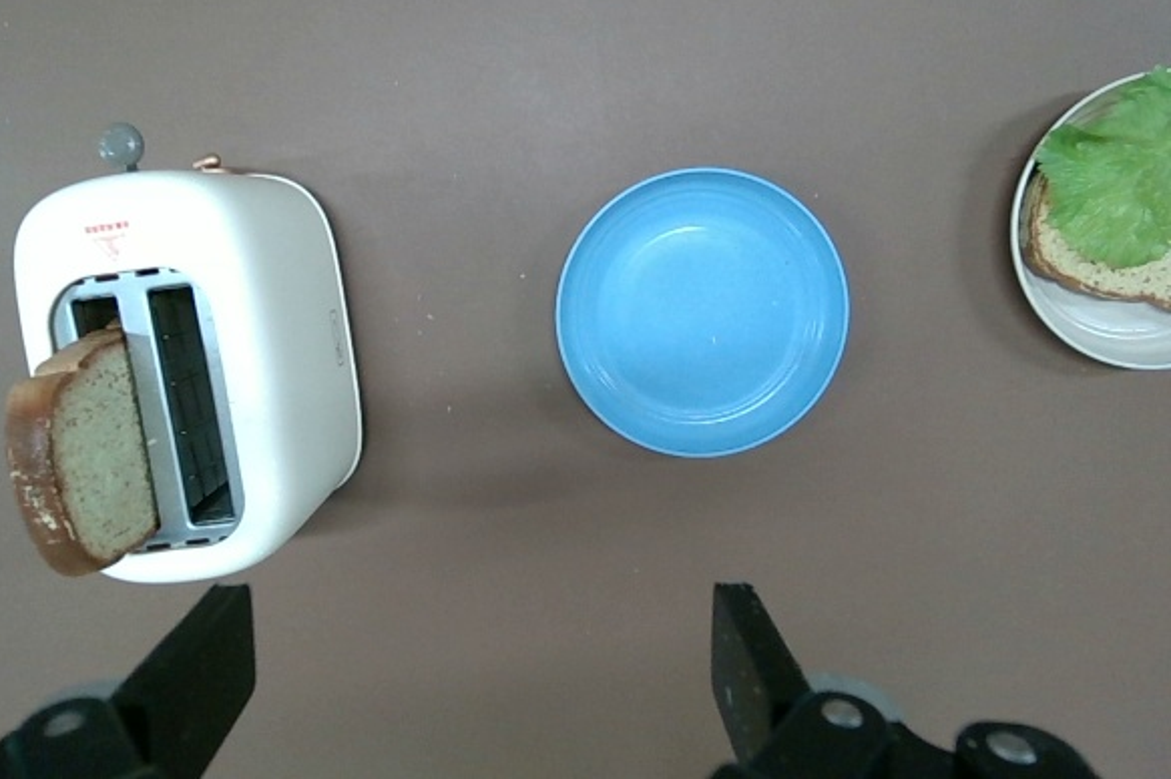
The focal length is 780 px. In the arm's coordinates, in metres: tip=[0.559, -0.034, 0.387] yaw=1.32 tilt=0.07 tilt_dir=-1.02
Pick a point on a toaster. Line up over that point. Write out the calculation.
Toaster: pixel (213, 262)
Going straight down, the gripper lands at: (548, 315)
Offset right in the image ≈ -0.165 m
Offset up in the image ≈ 0.054 m
Image right, in the arm's axes = (cos(yaw), sin(yaw)) = (cos(1.32), sin(1.32)) = (0.248, 0.969)
Image up, in the arm's axes = (-sin(yaw), cos(yaw)) = (-0.969, 0.248)
Move = offset right × image right + offset up × image up = -0.165 × (0.248, 0.969) + 0.054 × (-0.969, 0.248) = (-0.093, -0.146) m
New position = tip + move = (0.559, -0.034) + (-0.093, -0.146) = (0.466, -0.180) m
Length of the move = √((-0.093)² + (-0.146)²) = 0.173 m
Lined up already (within 0.02 m)? 0.173 ≥ 0.02, so no
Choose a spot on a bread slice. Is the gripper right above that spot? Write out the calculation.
Bread slice: pixel (75, 432)
Going straight down, the gripper lands at: (548, 315)
Offset right in the image ≈ -0.211 m
Offset up in the image ≈ -0.020 m
Image right, in the arm's axes = (cos(yaw), sin(yaw)) = (cos(1.32), sin(1.32)) = (0.248, 0.969)
Image up, in the arm's axes = (-sin(yaw), cos(yaw)) = (-0.969, 0.248)
Move = offset right × image right + offset up × image up = -0.211 × (0.248, 0.969) + (-0.020) × (-0.969, 0.248) = (-0.033, -0.209) m
New position = tip + move = (0.559, -0.034) + (-0.033, -0.209) = (0.526, -0.243) m
Length of the move = √((-0.033)² + (-0.209)²) = 0.212 m
Lined up (within 0.02 m)? 0.212 ≥ 0.02, so no
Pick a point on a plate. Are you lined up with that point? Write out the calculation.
Plate: pixel (704, 296)
Going straight down, the gripper lands at: (548, 315)
Offset right in the image ≈ 0.109 m
Offset up in the image ≈ 0.013 m
Image right, in the arm's axes = (cos(yaw), sin(yaw)) = (cos(1.32), sin(1.32)) = (0.248, 0.969)
Image up, in the arm's axes = (-sin(yaw), cos(yaw)) = (-0.969, 0.248)
Move = offset right × image right + offset up × image up = 0.109 × (0.248, 0.969) + 0.013 × (-0.969, 0.248) = (0.014, 0.109) m
New position = tip + move = (0.559, -0.034) + (0.014, 0.109) = (0.573, 0.075) m
Length of the move = √(0.014² + 0.109²) = 0.110 m
Lined up (within 0.02 m)? 0.110 ≥ 0.02, so no
